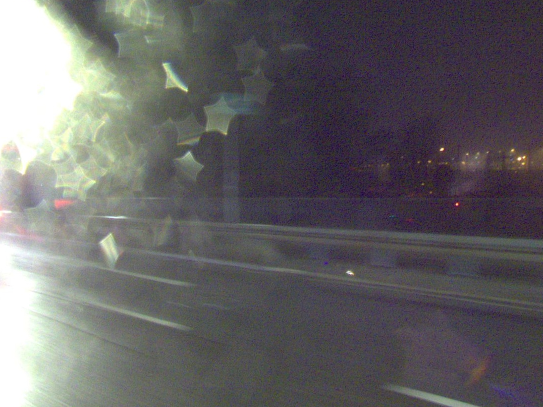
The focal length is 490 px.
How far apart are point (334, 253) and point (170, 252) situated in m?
3.80

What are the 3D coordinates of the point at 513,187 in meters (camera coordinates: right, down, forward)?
(17.77, -1.20, 39.17)

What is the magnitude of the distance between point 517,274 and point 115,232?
12.4 m

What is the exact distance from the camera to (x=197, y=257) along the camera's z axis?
10.8 metres

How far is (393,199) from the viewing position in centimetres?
1166

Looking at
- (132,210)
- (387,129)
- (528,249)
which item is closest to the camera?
(528,249)

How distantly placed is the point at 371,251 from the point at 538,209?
312cm

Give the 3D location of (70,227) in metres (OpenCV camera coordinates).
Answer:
(-6.76, 0.80, 16.04)

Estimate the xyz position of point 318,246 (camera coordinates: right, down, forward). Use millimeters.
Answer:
(875, 798, 9693)

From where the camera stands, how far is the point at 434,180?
207 feet

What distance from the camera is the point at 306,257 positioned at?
32.3 feet

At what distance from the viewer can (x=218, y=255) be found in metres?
10.6

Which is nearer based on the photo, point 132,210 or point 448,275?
point 448,275

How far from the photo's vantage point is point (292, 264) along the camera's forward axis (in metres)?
9.56

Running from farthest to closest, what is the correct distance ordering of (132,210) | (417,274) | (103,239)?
(132,210), (103,239), (417,274)

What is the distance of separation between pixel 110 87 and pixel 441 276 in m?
26.9

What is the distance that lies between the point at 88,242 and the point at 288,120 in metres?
9.27

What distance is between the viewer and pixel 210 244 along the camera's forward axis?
37.9 ft

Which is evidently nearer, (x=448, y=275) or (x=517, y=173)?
(x=448, y=275)

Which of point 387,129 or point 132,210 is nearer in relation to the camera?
point 132,210

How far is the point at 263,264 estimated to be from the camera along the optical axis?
31.5 feet

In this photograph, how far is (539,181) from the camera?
1535 inches

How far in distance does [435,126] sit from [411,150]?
4566 millimetres
